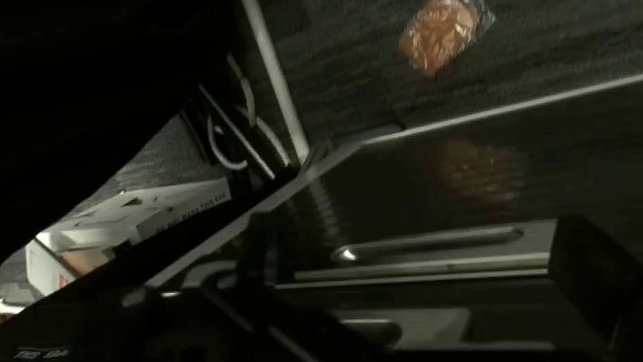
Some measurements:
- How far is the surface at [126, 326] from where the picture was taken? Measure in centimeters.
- 9.6 cm.
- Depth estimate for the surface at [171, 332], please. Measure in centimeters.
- 10.9 cm.
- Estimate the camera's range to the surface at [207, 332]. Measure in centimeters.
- 11.2 cm.
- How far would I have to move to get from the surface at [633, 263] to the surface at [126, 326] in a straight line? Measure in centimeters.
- 12.0 cm.
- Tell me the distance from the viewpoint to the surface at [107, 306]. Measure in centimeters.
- 10.7 cm.
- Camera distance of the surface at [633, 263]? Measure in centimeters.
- 12.7 cm.
